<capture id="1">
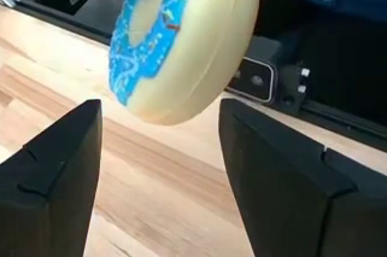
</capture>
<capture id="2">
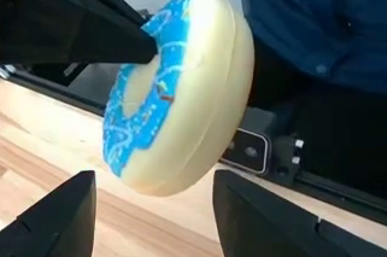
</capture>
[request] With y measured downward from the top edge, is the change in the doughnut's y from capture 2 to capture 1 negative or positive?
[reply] negative
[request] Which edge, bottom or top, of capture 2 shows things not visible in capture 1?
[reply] top
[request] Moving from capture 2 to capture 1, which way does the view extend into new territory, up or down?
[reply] down
